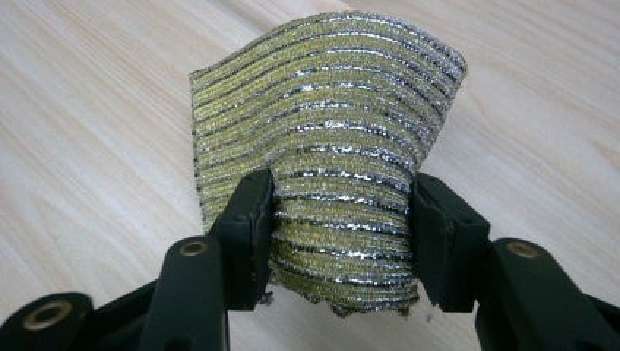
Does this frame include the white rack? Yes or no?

No.

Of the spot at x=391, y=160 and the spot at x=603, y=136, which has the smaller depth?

Closer: the spot at x=391, y=160

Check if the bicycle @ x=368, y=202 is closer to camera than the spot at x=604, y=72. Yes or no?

This image doesn't seem to have a bicycle in it.

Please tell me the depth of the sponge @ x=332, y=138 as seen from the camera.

Close to 9 cm.

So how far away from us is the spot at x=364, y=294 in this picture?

The depth is 8 cm.

